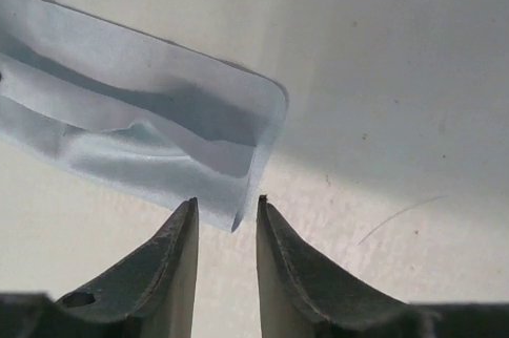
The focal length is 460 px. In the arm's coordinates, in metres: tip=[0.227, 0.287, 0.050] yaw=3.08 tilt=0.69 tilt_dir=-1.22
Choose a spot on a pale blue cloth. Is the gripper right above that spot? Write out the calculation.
Pale blue cloth: at (136, 111)
Where the gripper would land: (256, 179)
Error right in the image ≈ -0.053 m
Error up in the image ≈ 0.026 m
Image right, in the arm's axes = (cos(yaw), sin(yaw)) = (cos(3.08), sin(3.08)) = (-0.998, 0.062)
Image up, in the arm's axes = (-sin(yaw), cos(yaw)) = (-0.062, -0.998)
Move = error right · image right + error up · image up = -0.053 · (-0.998, 0.062) + 0.026 · (-0.062, -0.998) = (0.051, -0.029) m
New position = tip + move = (0.227, 0.287) + (0.051, -0.029) = (0.278, 0.258) m
Distance to move = √(0.051² + (-0.029)²) = 0.059 m
Lined up (within 0.02 m)? 0.059 ≥ 0.02, so no
